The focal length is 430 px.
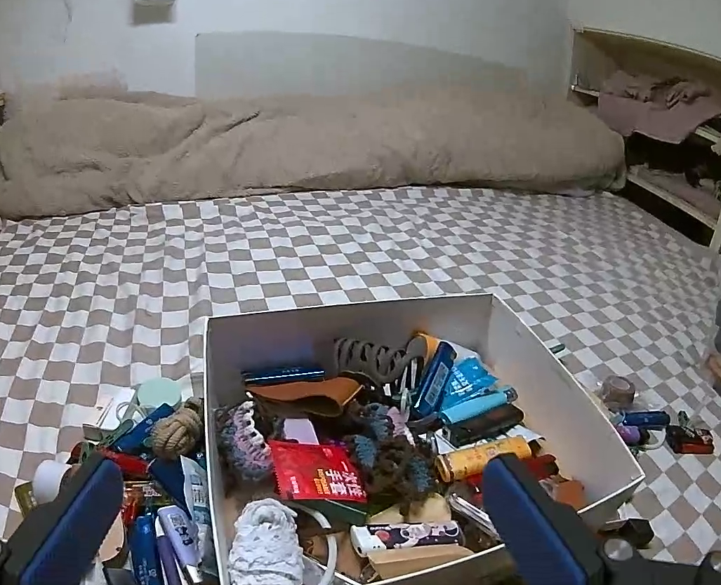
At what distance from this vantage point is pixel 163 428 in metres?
0.341

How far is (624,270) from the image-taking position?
85.2cm

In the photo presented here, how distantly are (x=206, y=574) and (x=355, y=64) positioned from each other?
53.08 inches

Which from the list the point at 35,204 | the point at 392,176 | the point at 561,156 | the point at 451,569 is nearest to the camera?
the point at 451,569

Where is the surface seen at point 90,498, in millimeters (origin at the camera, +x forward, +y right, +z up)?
(78, -62, -48)

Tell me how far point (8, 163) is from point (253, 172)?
24.15 inches

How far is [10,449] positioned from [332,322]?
1.194 feet

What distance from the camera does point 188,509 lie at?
27.4cm

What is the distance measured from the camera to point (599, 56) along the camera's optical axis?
1.426 meters

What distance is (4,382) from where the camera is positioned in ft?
1.254

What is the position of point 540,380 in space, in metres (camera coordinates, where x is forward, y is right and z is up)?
(0.392, 0.179, -0.081)

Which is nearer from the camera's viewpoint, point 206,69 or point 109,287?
point 109,287

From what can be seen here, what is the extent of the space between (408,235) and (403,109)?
19.03 inches

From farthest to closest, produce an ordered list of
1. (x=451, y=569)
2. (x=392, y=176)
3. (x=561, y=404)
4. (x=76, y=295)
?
(x=392, y=176)
(x=76, y=295)
(x=561, y=404)
(x=451, y=569)

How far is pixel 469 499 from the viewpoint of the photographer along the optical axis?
28.7cm

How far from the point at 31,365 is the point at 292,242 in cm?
49.0

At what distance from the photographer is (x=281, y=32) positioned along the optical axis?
43.52 inches

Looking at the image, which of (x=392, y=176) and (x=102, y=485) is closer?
(x=102, y=485)

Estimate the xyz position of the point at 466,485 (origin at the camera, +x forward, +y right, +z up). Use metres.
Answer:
(0.291, 0.083, -0.140)

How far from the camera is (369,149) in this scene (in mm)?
1050

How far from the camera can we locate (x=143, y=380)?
0.448 meters

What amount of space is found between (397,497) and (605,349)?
1.555 feet

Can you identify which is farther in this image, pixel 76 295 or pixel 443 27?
pixel 443 27
